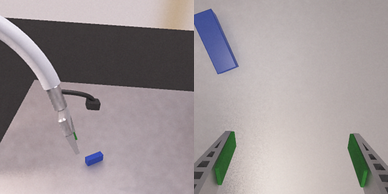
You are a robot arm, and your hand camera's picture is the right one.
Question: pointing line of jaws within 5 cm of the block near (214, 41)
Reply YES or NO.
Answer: NO

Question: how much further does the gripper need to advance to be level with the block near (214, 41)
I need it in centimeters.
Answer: Around 11.9 cm forward.

